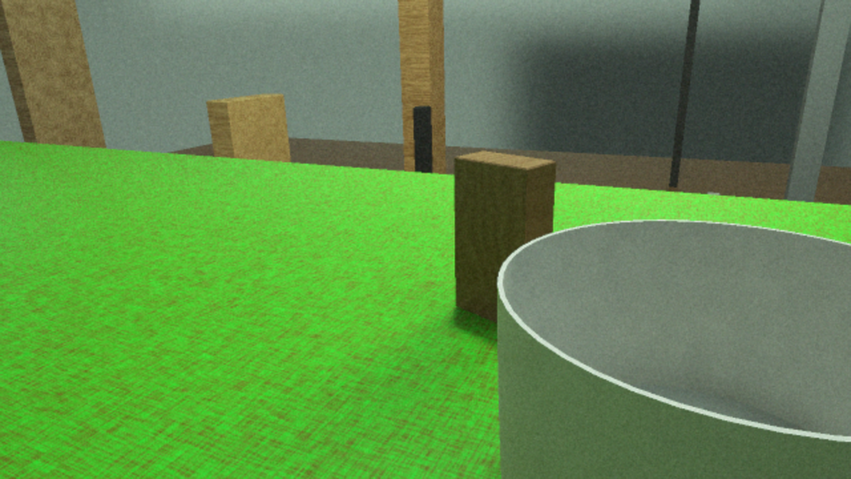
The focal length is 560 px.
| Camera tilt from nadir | 71 degrees |
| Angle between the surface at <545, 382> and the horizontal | 89 degrees |
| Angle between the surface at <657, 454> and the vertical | 1 degree |
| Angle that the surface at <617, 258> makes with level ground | 89 degrees |
